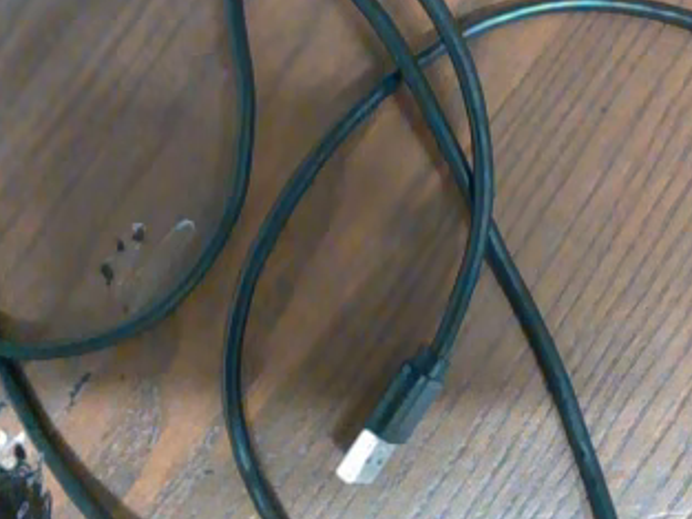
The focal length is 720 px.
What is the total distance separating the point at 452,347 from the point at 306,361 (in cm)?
3.5

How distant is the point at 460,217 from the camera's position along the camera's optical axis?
17.5cm

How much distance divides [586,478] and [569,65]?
3.98 inches

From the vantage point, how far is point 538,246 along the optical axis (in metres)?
0.172

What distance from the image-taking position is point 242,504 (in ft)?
0.563

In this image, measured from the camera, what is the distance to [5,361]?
7.14 inches

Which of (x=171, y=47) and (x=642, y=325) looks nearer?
(x=642, y=325)

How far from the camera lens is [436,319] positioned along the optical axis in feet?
0.566

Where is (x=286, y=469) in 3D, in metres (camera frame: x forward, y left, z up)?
(0.171, 0.014, -0.050)

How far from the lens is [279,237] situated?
0.589ft

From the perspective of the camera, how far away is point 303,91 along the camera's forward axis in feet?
0.606

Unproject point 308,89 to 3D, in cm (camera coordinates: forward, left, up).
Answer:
(18.5, 0.9, 4.3)

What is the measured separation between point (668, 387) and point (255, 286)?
4.02 inches

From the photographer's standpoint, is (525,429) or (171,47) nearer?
(525,429)

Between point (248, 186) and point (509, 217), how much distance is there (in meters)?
0.065

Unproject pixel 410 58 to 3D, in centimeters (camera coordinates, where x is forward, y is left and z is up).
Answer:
(17.6, -1.6, 4.9)

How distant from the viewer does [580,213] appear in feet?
0.565

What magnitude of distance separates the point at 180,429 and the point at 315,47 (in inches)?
3.99

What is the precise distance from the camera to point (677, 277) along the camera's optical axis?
0.168 metres

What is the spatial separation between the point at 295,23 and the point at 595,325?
0.108 metres

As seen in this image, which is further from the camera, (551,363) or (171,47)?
(171,47)
